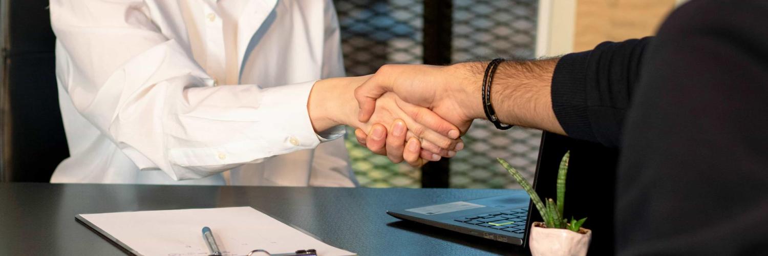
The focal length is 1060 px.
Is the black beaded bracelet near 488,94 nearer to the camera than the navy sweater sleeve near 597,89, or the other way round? The navy sweater sleeve.
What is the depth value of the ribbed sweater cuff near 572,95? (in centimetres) 108.2 centimetres.
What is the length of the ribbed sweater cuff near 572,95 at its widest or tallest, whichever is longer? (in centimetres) 8.6 centimetres.
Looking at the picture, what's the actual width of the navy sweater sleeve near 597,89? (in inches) 4.2 inches.
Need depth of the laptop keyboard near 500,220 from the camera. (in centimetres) 121.3 centimetres.
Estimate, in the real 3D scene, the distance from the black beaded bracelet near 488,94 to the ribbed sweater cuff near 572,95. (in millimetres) 227 millimetres.
